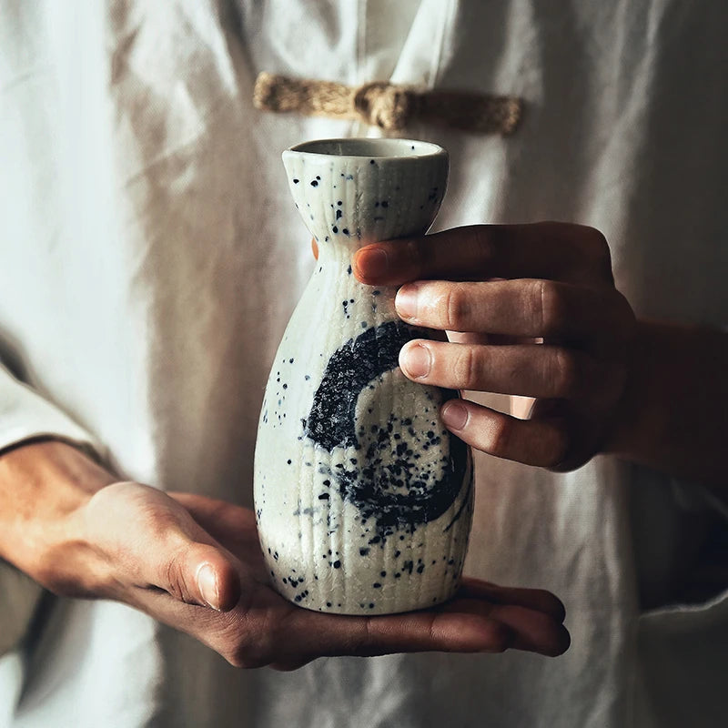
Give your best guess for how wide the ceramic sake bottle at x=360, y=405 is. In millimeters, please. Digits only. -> 61
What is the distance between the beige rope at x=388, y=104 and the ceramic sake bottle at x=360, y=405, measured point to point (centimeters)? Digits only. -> 13.1
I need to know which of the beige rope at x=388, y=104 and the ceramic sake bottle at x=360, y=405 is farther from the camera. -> beige rope
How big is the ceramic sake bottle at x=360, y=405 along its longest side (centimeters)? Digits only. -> 14.9
